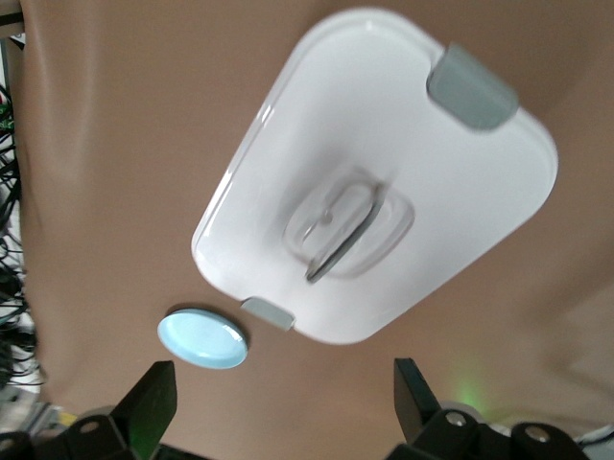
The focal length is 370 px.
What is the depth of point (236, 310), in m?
0.697
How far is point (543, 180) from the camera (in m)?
0.290
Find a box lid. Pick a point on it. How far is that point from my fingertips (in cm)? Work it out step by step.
Where the fingertips would meet: pixel (284, 366), depth ≈ 16.4 cm
Box lid: pixel (384, 144), depth ≈ 29.1 cm
Ahead = object depth - fingertip depth = 29.1 - 16.4 = 12.7 cm
Right of the fingertips ≈ 7.0 cm
Down from the fingertips ≈ -12.8 cm
Straight-line distance = √(ahead² + right² + down²) = √(12.7² + 7.0² + (-12.8)²) = 19.3 cm
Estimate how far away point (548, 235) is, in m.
0.497
